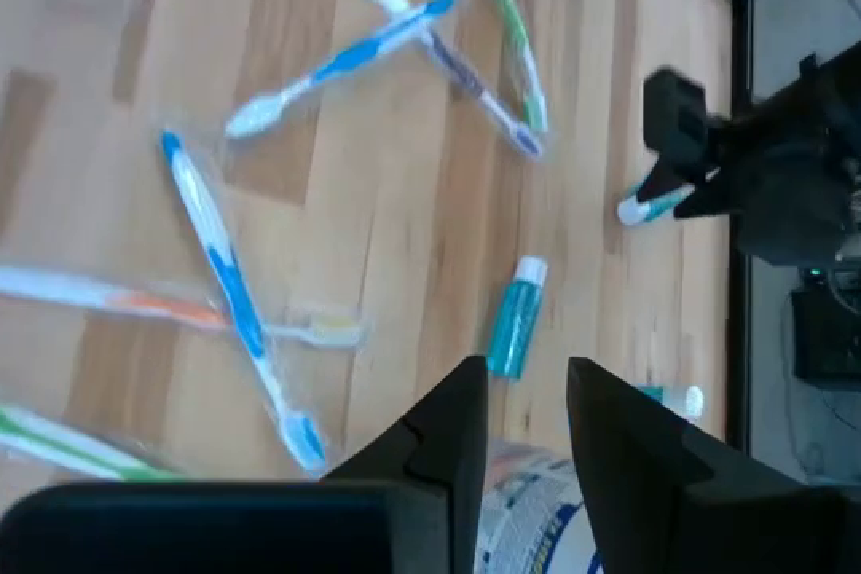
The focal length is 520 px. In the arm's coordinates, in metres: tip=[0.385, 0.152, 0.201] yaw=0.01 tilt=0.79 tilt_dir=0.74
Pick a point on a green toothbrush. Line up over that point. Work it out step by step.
Green toothbrush: at (37, 437)
Going straight down, the gripper lands at: (263, 366)
Error right in the picture ≈ -0.089 m
Error up in the picture ≈ -0.029 m
Picture right, in the arm's axes = (cos(yaw), sin(yaw)) = (cos(0.01), sin(0.01)) = (1.000, 0.010)
Picture up, in the arm's axes = (-sin(yaw), cos(yaw)) = (-0.010, 1.000)
Move = error right · picture right + error up · picture up = -0.089 · (1.000, 0.010) + (-0.029) · (-0.010, 1.000) = (-0.089, -0.030) m
Target = tip + move = (0.385, 0.152) + (-0.089, -0.030) = (0.296, 0.122) m
Length of the move = √((-0.089)² + (-0.030)²) = 0.094 m
Lined up before the move (within 0.02 m)? 0.094 ≥ 0.02, so no
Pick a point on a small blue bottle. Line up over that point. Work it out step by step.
Small blue bottle: at (522, 297)
Going straight down, the gripper lands at: (263, 366)
Error right in the picture ≈ 0.175 m
Error up in the picture ≈ 0.049 m
Picture right, in the arm's axes = (cos(yaw), sin(yaw)) = (cos(0.01), sin(0.01)) = (1.000, 0.010)
Picture up, in the arm's axes = (-sin(yaw), cos(yaw)) = (-0.010, 1.000)
Move = error right · picture right + error up · picture up = 0.175 · (1.000, 0.010) + 0.049 · (-0.010, 1.000) = (0.175, 0.051) m
Target = tip + move = (0.385, 0.152) + (0.175, 0.051) = (0.560, 0.203) m
Length of the move = √(0.175² + 0.051²) = 0.182 m
Lined up before the move (within 0.02 m)? 0.182 ≥ 0.02, so no
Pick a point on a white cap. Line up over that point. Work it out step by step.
White cap: at (533, 268)
Going straight down, the gripper lands at: (263, 366)
Error right in the picture ≈ 0.184 m
Error up in the picture ≈ 0.071 m
Picture right, in the arm's axes = (cos(yaw), sin(yaw)) = (cos(0.01), sin(0.01)) = (1.000, 0.010)
Picture up, in the arm's axes = (-sin(yaw), cos(yaw)) = (-0.010, 1.000)
Move = error right · picture right + error up · picture up = 0.184 · (1.000, 0.010) + 0.071 · (-0.010, 1.000) = (0.183, 0.073) m
Target = tip + move = (0.385, 0.152) + (0.183, 0.073) = (0.568, 0.225) m
Length of the move = √(0.183² + 0.073²) = 0.197 m
Lined up before the move (within 0.02 m)? 0.197 ≥ 0.02, so no
